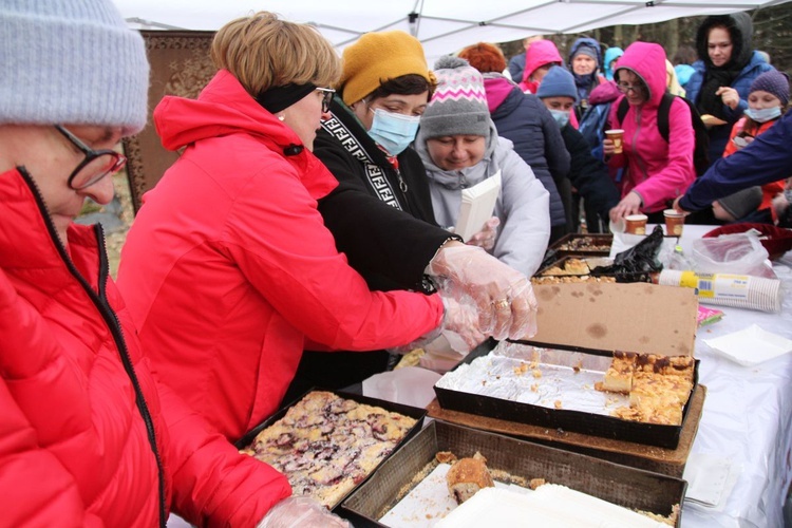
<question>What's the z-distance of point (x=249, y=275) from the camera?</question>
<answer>Around 1.22 m.</answer>
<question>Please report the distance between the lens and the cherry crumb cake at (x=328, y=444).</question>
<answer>Around 1.31 m.</answer>
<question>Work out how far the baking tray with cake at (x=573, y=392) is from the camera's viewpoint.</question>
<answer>Around 1.39 m.</answer>
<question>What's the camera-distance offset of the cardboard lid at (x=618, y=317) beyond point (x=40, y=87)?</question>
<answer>Around 0.76 m.</answer>
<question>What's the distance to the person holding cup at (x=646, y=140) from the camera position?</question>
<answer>Around 2.95 m.</answer>
